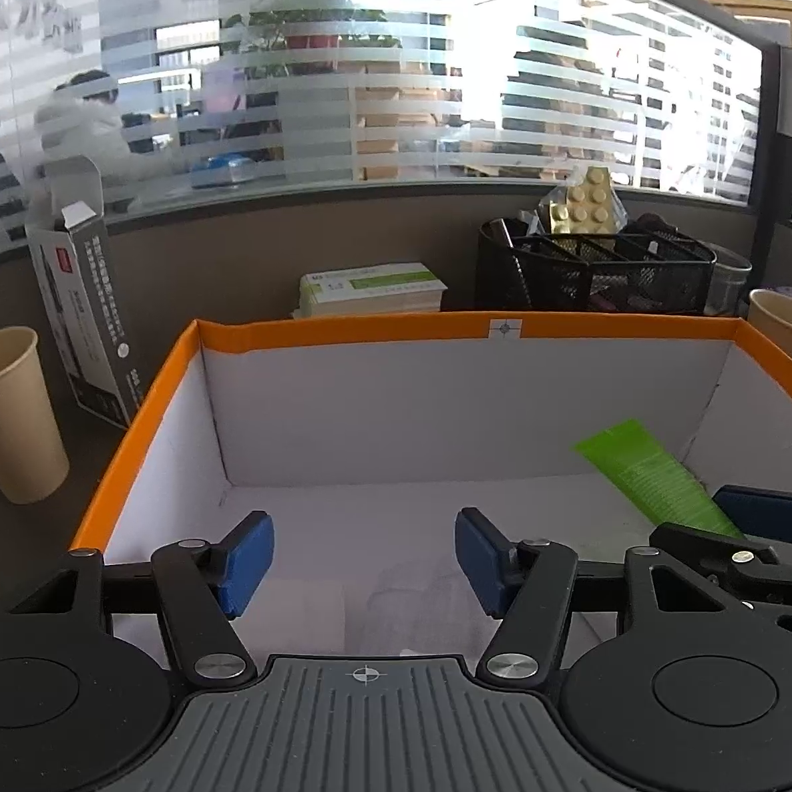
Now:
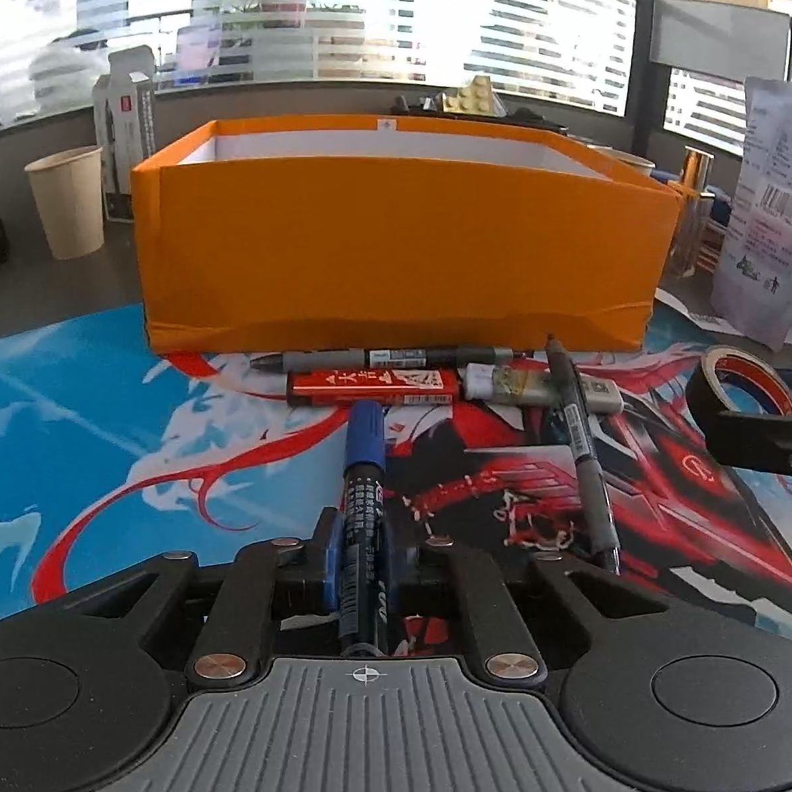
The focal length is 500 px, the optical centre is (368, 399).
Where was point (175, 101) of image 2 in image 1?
[152, 231]
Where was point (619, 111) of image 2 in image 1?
[744, 200]
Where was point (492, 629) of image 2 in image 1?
on the gripper
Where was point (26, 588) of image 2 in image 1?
out of view
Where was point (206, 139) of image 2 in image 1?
[179, 382]
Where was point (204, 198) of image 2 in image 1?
out of view
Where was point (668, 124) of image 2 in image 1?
out of view
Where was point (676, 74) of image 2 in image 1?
out of view
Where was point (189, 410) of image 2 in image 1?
out of view
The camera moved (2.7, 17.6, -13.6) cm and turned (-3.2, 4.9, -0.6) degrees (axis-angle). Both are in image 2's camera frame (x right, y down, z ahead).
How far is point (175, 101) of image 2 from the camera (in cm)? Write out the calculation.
Match in image 1: (152, 231)
Lens distortion: too large to triangulate
Depth by eye ≈ 42.5 cm
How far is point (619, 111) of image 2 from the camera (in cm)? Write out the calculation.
Match in image 1: (744, 200)
Lens distortion: too large to triangulate
Depth by eye ≈ 58.0 cm
